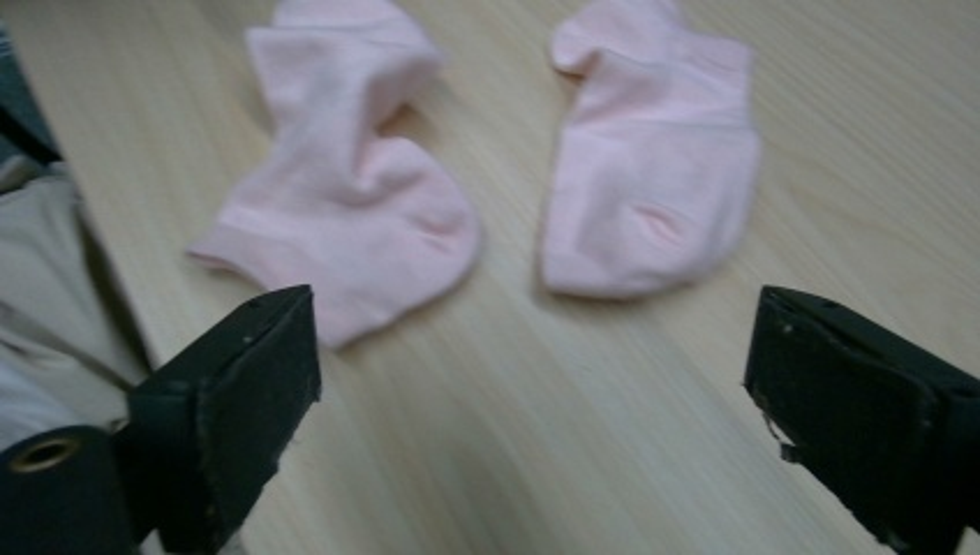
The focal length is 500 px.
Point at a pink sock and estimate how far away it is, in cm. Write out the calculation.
Location: (657, 156)
Endpoints: (560, 145), (758, 154)
Apparent span = √((758 − 560)² + (154 − 145)²) = 198 px
Real span ≈ 7.8 cm
Depth = focal length × real span / apparent span = 500 × 7.8 / 198 = 19.7 cm
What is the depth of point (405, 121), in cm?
21.2
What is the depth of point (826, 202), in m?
0.218
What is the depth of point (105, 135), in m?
0.195
